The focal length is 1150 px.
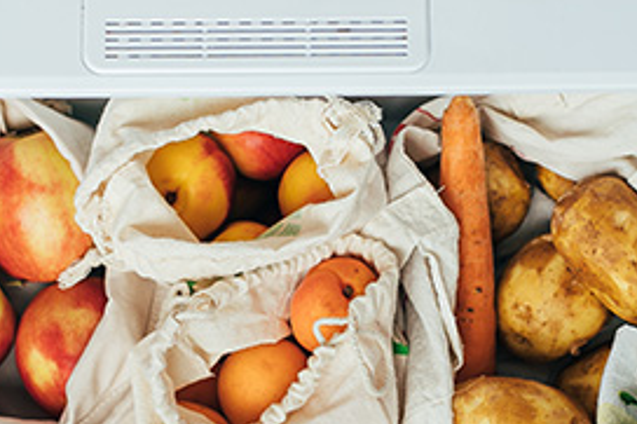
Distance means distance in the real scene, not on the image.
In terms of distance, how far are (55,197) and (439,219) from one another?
0.84 ft

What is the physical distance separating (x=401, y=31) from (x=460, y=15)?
29 mm

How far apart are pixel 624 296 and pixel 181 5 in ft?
1.17

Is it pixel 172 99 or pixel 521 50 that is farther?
pixel 172 99

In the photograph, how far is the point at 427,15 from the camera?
56 centimetres

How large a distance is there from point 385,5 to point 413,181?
23cm

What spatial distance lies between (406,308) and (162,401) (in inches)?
7.2

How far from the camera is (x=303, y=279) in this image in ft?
2.50

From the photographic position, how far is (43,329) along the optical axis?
78cm

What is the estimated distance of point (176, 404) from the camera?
2.39 feet

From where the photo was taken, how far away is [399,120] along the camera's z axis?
853mm

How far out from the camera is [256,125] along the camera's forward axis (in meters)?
0.75

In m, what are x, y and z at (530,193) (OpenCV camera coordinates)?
(0.15, -0.01, 0.83)

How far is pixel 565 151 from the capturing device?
2.57 ft

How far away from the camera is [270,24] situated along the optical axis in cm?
56

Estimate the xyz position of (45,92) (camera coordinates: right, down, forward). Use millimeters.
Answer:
(-130, -57, 550)

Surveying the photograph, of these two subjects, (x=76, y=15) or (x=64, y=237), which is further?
(x=64, y=237)

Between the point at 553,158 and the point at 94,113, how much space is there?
33 centimetres

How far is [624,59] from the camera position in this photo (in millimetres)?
553

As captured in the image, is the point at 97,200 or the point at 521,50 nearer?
the point at 521,50

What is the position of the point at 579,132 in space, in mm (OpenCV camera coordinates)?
(178, -54, 793)
